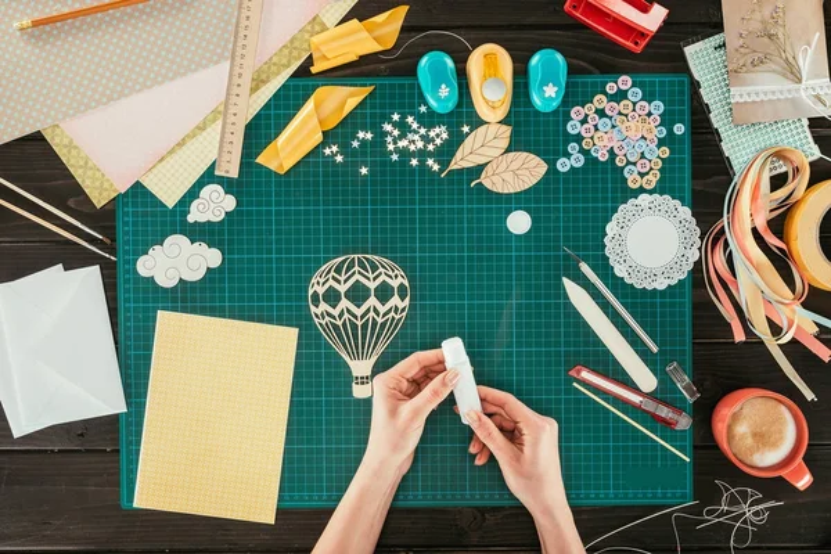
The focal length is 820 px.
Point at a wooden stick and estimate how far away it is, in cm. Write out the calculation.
Pixel: (633, 423)
Endpoints: (572, 382), (689, 460)
Span in pixels = sqrt((689 - 572)^2 + (460 - 382)^2) = 141 px
Actual span ≈ 14.7 cm
Distance = focal length * actual span / span in pixels = 820 * 14.7 / 141 = 85.5 cm
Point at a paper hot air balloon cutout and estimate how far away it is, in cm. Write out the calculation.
Pixel: (359, 310)
Endpoints: (359, 255), (362, 396)
Span in pixels = sqrt((362 - 359)^2 + (396 - 255)^2) = 141 px
Actual span ≈ 14.8 cm
Distance = focal length * actual span / span in pixels = 820 * 14.8 / 141 = 86.1 cm
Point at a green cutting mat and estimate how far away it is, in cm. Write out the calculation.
Pixel: (442, 287)
Endpoints: (118, 245), (687, 328)
Span in pixels = sqrt((687 - 118)^2 + (328 - 245)^2) = 575 px
Actual span ≈ 60.2 cm
Distance = focal length * actual span / span in pixels = 820 * 60.2 / 575 = 85.9 cm
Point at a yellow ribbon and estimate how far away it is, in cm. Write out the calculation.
Pixel: (310, 125)
Endpoints: (266, 166), (374, 87)
Span in pixels = sqrt((374 - 266)^2 + (166 - 87)^2) = 134 px
Actual span ≈ 13.8 cm
Distance = focal length * actual span / span in pixels = 820 * 13.8 / 134 = 84.4 cm
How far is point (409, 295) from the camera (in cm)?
86.3
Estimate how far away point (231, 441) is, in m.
0.860
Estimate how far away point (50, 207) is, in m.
0.857
